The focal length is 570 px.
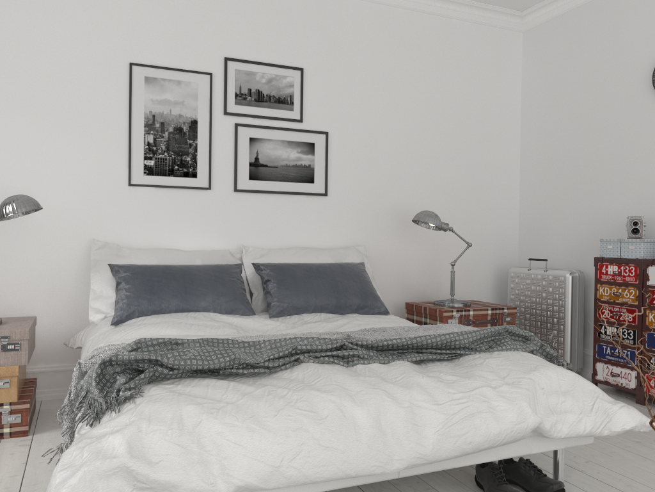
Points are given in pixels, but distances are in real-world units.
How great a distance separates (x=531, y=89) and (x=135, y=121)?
3.32 metres

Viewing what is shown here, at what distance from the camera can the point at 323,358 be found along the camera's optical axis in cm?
229

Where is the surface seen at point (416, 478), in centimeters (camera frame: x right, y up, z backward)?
(39, -101, -247)

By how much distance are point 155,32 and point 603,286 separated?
350cm

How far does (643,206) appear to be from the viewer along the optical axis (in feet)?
13.0

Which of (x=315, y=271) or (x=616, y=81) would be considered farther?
(x=616, y=81)

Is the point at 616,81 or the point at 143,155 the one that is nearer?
the point at 143,155

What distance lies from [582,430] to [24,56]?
3.65 meters

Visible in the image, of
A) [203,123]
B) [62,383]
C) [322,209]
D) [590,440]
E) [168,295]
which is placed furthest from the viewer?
[322,209]

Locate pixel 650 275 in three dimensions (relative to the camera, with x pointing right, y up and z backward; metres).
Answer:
(2.04, -0.18, -3.59)

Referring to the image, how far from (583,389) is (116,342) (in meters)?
2.12

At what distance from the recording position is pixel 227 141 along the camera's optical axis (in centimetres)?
401

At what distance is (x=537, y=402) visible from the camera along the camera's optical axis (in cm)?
218

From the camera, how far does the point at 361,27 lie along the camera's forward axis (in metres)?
4.41

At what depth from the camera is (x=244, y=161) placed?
13.3 feet

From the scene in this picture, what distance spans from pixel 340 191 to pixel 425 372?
2.32 m

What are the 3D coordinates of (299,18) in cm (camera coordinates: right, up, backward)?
(-21, 168, -421)

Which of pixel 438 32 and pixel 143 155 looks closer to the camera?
pixel 143 155

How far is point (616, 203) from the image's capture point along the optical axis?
4145mm

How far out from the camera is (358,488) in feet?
7.75

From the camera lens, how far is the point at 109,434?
5.37 feet

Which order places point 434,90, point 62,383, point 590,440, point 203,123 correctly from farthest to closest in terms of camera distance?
point 434,90, point 203,123, point 62,383, point 590,440

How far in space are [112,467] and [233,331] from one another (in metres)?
1.49
